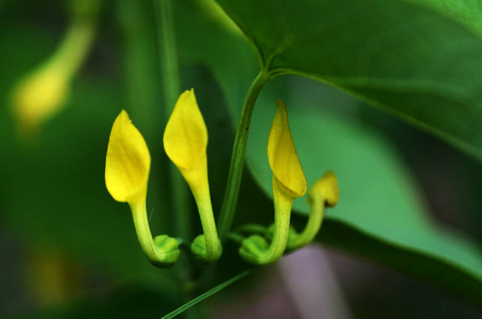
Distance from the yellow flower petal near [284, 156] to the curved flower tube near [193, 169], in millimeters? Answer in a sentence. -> The real-world distance between the curved flower tube near [193, 169] and the yellow flower petal near [284, 156] is approximately 16 millimeters.
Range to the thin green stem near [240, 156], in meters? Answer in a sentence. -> From the lens, the thin green stem near [240, 156] is about 0.147 meters away.
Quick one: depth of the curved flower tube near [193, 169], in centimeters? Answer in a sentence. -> The depth of the curved flower tube near [193, 169] is 13.9 centimeters.
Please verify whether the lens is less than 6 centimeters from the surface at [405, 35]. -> no
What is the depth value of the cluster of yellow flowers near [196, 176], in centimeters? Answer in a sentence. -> The cluster of yellow flowers near [196, 176] appears at a camera distance of 14.0 centimeters.
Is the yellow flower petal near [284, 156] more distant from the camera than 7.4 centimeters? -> yes
